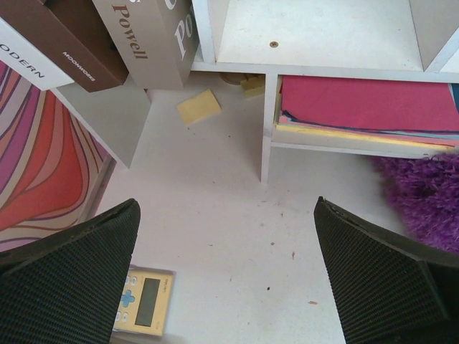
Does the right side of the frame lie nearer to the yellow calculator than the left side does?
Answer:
no
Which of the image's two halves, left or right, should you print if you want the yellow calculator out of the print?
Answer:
right
